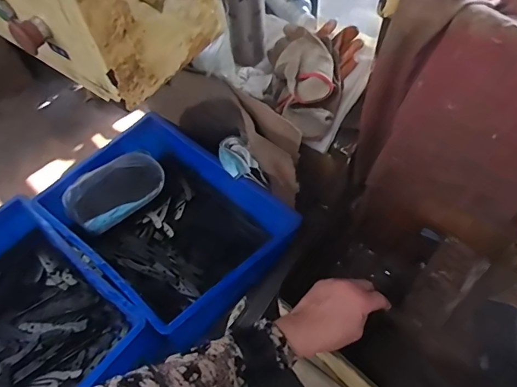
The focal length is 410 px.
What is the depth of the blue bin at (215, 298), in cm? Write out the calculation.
Endpoints: (108, 143), (243, 294)
True size ≈ 38.2 cm
Size in the image = √((243 - 108)² + (294 - 143)²) = 203 px
Distance from the camera = focal length · true size / size in the image = 410 · 38.2 / 203 = 77.2 cm
